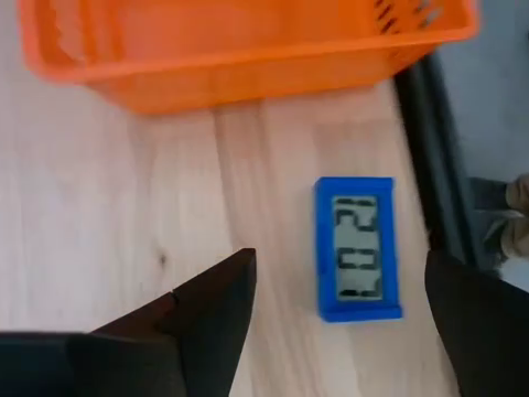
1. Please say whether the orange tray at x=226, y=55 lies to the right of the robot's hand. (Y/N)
N
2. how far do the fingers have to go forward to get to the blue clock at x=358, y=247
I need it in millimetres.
51 millimetres
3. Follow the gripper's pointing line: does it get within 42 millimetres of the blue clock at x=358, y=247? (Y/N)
Y
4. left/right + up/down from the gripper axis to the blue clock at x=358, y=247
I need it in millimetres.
right 14 millimetres / down 20 millimetres
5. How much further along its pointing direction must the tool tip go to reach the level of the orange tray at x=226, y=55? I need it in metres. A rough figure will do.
0.04 metres
